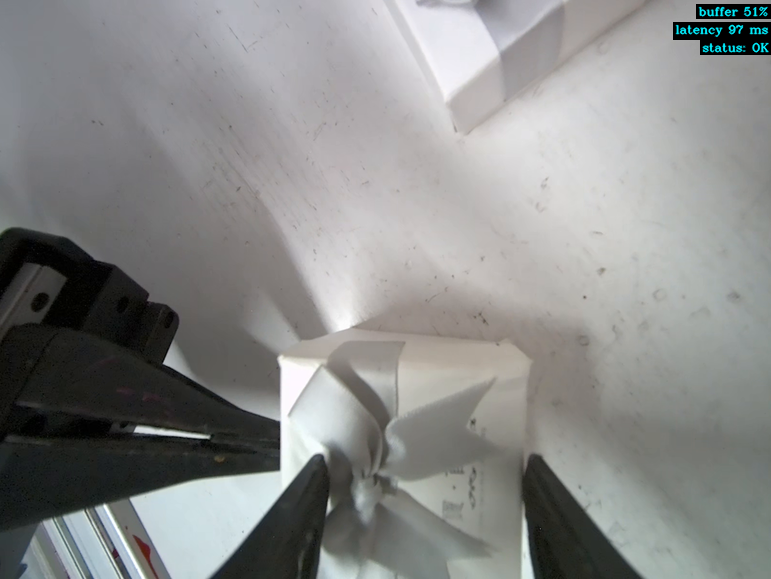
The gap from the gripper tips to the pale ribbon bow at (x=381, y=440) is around 1.8 cm.
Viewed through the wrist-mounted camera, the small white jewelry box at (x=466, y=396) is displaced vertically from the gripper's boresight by 2.1 cm up.
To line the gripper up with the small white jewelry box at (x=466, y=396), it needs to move 1.1 cm right.
